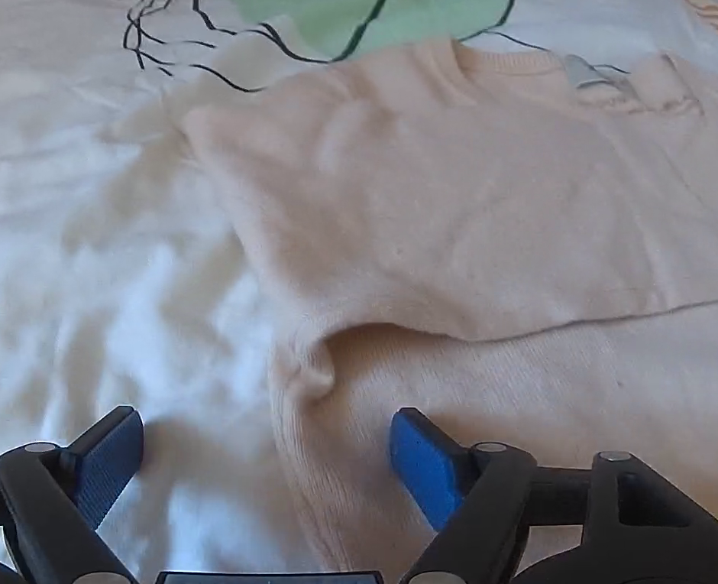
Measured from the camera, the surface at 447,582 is 0.064 m away.
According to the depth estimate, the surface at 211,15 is 0.310 m from the camera.
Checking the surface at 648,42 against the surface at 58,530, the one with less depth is the surface at 58,530.
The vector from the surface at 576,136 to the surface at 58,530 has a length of 0.246 m.
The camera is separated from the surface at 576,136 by 0.239 m.
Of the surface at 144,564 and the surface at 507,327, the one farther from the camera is the surface at 507,327.
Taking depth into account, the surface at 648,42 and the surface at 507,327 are 0.304 m apart.
